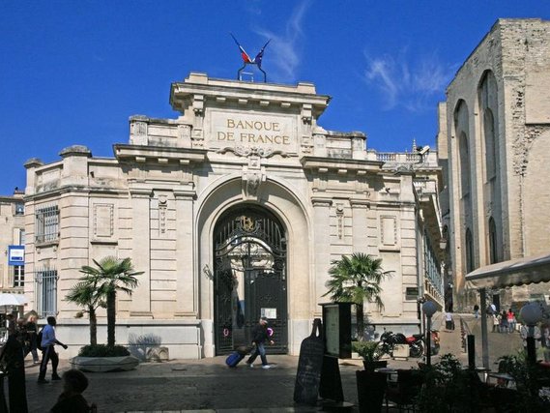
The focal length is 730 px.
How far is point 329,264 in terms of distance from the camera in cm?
2452

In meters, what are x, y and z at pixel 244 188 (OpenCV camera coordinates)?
(-1.03, -0.61, 24.44)

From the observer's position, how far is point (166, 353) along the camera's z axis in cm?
2226

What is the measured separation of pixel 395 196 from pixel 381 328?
15.2 feet

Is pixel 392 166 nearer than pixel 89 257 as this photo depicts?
No

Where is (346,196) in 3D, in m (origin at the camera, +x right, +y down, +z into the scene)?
(2.45, -0.33, 25.19)

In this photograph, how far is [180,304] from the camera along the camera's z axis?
22951 mm

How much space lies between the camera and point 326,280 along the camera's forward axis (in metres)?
24.4

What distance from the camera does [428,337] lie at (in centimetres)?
1306

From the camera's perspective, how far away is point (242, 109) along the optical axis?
2462cm

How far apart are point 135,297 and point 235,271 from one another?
3.92 m

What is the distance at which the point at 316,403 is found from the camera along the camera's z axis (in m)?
12.7

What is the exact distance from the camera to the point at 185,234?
23375mm

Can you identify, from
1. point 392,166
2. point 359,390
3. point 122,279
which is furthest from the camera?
point 392,166

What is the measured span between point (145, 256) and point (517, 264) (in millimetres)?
13603

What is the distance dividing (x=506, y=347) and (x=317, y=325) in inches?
461

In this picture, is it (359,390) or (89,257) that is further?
(89,257)

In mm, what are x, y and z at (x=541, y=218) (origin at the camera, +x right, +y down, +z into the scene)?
(17286, 752, 47909)

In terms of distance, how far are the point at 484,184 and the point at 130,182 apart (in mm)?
37519

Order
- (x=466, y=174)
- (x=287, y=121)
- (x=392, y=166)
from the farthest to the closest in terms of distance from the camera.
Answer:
(x=466, y=174) > (x=392, y=166) > (x=287, y=121)

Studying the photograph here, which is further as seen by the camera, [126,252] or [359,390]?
[126,252]

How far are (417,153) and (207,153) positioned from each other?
118 feet

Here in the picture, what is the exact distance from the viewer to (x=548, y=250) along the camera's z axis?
4694 centimetres
